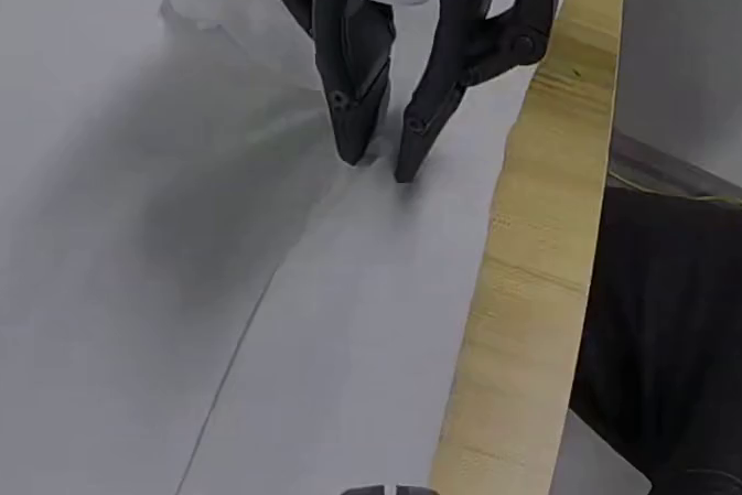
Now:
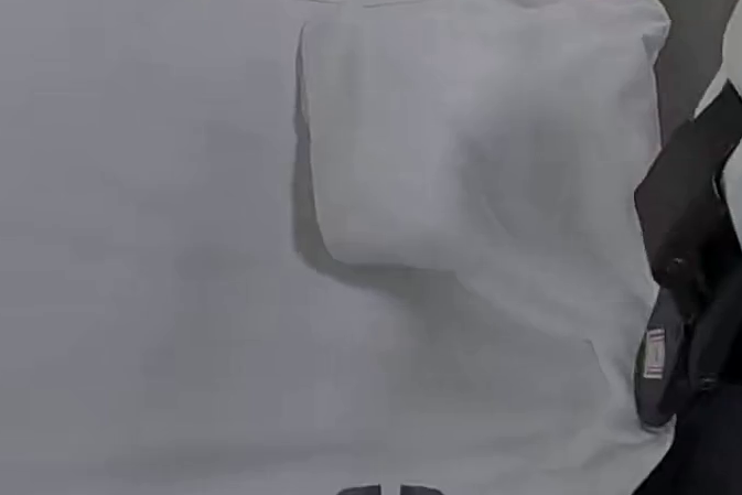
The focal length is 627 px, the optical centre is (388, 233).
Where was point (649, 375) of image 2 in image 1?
moved
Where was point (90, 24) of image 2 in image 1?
out of view
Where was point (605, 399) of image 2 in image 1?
moved
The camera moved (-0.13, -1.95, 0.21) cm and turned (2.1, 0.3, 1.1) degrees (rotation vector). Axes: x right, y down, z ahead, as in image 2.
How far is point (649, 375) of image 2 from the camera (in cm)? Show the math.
In image 1: it moved, so can't triangulate
Depth ≈ 21.0 cm
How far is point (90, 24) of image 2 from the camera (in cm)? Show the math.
In image 1: out of view, so can't triangulate
Depth ≈ 32.7 cm
